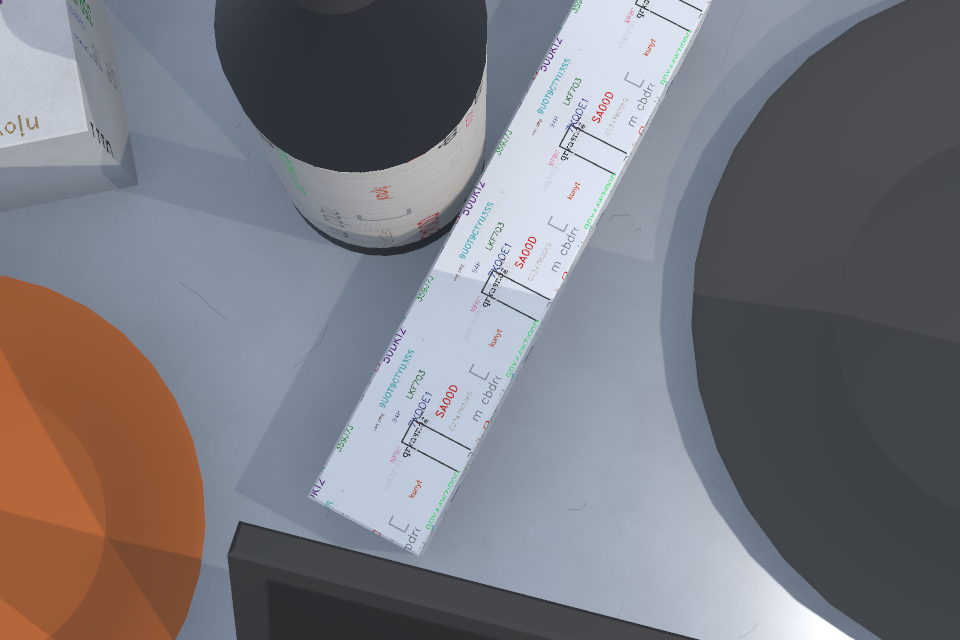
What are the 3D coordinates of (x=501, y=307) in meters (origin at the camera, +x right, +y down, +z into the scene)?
(0.007, -0.004, 0.494)

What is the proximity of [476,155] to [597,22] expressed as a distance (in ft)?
0.194

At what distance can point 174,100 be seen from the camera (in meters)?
0.553

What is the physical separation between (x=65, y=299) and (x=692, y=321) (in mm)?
203

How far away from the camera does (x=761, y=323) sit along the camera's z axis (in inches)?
20.88

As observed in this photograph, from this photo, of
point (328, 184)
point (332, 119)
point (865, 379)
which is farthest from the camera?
point (865, 379)

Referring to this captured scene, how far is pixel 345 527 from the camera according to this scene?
1.749 ft

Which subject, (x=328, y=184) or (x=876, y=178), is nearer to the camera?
(x=328, y=184)

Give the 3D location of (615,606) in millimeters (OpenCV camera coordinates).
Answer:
(44, 94, 529)

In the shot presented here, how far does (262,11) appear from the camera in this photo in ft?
1.251

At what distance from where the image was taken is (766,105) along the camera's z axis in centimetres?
53.5

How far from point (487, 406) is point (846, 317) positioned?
13.2cm

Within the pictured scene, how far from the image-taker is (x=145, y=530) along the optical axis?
0.521 meters

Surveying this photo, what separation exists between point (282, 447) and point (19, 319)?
0.095 metres

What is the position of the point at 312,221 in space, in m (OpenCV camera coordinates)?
(-0.054, -0.032, 0.525)

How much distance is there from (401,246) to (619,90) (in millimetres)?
89

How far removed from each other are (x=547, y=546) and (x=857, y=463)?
0.344 feet

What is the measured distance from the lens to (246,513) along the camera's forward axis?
0.534 metres

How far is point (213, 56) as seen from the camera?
1.822ft

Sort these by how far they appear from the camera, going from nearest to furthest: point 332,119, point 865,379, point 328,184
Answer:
1. point 332,119
2. point 328,184
3. point 865,379

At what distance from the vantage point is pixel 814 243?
0.538 meters

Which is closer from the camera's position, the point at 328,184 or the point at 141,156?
the point at 328,184
